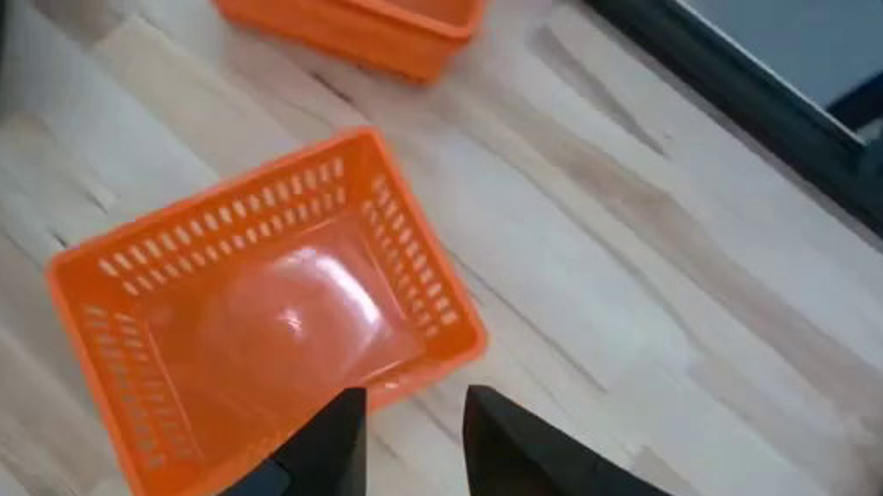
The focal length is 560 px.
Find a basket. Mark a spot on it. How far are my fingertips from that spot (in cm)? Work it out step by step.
Where the fingertips would meet: at (419, 412), depth ≈ 10.9 cm
Basket: at (271, 295), depth ≈ 28.6 cm
Forward = object depth − fingertip depth = 28.6 − 10.9 = 17.7 cm
Right of the fingertips ≈ -5.8 cm
Down from the fingertips ≈ -2.9 cm
Distance = √(forward² + right² + down²) = √(17.7² + (-5.8)² + (-2.9)²) = 18.9 cm
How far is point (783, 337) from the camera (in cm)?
29.8
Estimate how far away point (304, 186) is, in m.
0.258
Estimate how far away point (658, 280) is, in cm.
30.0
